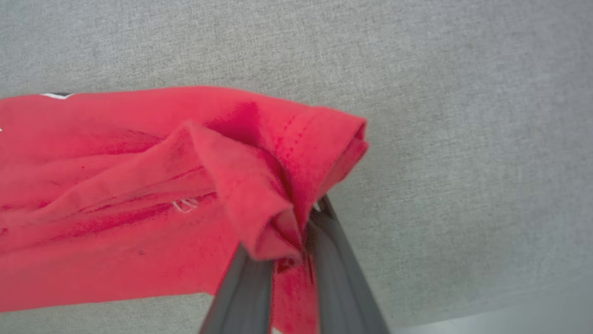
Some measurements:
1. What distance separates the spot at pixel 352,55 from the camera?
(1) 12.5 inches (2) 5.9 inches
(2)
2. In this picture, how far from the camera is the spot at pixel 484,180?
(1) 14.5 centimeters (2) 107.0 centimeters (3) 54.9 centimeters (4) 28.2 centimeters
(1)
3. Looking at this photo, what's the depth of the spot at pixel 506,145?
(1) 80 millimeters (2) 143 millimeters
(2)
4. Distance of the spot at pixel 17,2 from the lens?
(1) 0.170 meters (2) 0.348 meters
(1)
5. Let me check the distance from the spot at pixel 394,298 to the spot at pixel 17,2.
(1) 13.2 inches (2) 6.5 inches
(1)
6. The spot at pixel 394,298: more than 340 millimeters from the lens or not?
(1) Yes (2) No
(2)
